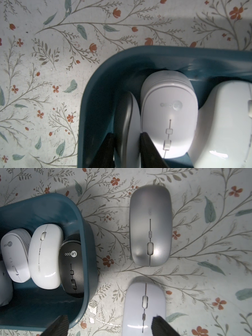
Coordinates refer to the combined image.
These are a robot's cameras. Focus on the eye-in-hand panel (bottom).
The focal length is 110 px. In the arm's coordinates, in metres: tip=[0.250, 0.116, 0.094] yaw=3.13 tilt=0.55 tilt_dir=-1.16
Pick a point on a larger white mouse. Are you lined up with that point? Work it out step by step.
Larger white mouse: pixel (45, 257)
Where the gripper would land: (125, 293)
Error right in the image ≈ -0.123 m
Error up in the image ≈ 0.055 m
Image right, in the arm's axes = (cos(yaw), sin(yaw)) = (cos(3.13), sin(3.13)) = (-1.000, 0.012)
Image up, in the arm's axes = (-sin(yaw), cos(yaw)) = (-0.012, -1.000)
Move = error right · image right + error up · image up = -0.123 · (-1.000, 0.012) + 0.055 · (-0.012, -1.000) = (0.122, -0.056) m
New position = tip + move = (0.250, 0.116) + (0.122, -0.056) = (0.372, 0.060) m
Length of the move = √(0.122² + (-0.056)²) = 0.134 m
Lined up (within 0.02 m)? 0.134 ≥ 0.02, so no
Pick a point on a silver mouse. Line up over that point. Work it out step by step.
Silver mouse: pixel (150, 225)
Where the gripper would land: (125, 293)
Error right in the image ≈ 0.038 m
Error up in the image ≈ 0.092 m
Image right, in the arm's axes = (cos(yaw), sin(yaw)) = (cos(3.13), sin(3.13)) = (-1.000, 0.012)
Image up, in the arm's axes = (-sin(yaw), cos(yaw)) = (-0.012, -1.000)
Move = error right · image right + error up · image up = 0.038 · (-1.000, 0.012) + 0.092 · (-0.012, -1.000) = (-0.039, -0.092) m
New position = tip + move = (0.250, 0.116) + (-0.039, -0.092) = (0.211, 0.024) m
Length of the move = √((-0.039)² + (-0.092)²) = 0.100 m
Already lined up (within 0.02 m)? 0.100 ≥ 0.02, so no
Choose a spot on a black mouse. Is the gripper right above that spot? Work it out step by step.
Black mouse: pixel (72, 267)
Where the gripper would land: (125, 293)
Error right in the image ≈ -0.076 m
Error up in the image ≈ 0.039 m
Image right, in the arm's axes = (cos(yaw), sin(yaw)) = (cos(3.13), sin(3.13)) = (-1.000, 0.012)
Image up, in the arm's axes = (-sin(yaw), cos(yaw)) = (-0.012, -1.000)
Move = error right · image right + error up · image up = -0.076 · (-1.000, 0.012) + 0.039 · (-0.012, -1.000) = (0.076, -0.040) m
New position = tip + move = (0.250, 0.116) + (0.076, -0.040) = (0.326, 0.076) m
Length of the move = √(0.076² + (-0.040)²) = 0.086 m
Lined up (within 0.02 m)? 0.086 ≥ 0.02, so no
